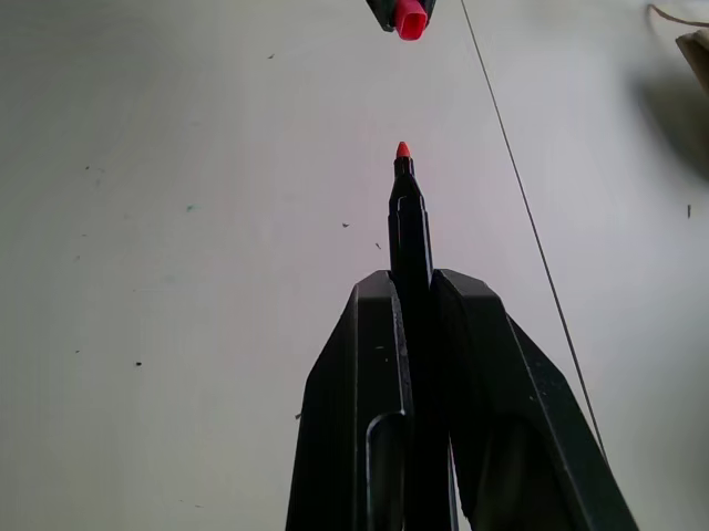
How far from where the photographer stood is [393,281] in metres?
0.094

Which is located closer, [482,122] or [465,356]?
[465,356]

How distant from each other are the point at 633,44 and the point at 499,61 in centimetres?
15.1

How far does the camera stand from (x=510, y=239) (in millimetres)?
272

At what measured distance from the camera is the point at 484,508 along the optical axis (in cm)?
6.5

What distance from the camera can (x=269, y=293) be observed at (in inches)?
8.40

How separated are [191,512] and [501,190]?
0.810 feet

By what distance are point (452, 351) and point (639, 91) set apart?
0.405 metres

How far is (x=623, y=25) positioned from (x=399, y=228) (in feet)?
1.438

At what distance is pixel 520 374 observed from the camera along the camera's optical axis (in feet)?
0.206

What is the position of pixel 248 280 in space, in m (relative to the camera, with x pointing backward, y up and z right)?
(-0.214, -0.007, -0.049)

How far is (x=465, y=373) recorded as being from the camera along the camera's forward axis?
0.066m

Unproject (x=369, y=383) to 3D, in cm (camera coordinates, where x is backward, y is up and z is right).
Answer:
(-6.2, -1.7, 0.3)

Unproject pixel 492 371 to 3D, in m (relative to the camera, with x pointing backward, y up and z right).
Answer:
(-0.062, -0.015, 0.021)

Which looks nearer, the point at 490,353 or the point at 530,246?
the point at 490,353

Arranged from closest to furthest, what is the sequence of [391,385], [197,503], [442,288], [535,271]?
1. [391,385]
2. [442,288]
3. [197,503]
4. [535,271]

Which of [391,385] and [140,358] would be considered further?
[140,358]

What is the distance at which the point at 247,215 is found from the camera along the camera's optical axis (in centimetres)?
22.8

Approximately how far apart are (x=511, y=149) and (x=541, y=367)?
27.3 cm

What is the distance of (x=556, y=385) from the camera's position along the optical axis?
0.063 m

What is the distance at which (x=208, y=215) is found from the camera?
222 mm

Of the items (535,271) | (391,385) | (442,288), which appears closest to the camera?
(391,385)

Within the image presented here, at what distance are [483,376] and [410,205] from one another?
0.051 meters
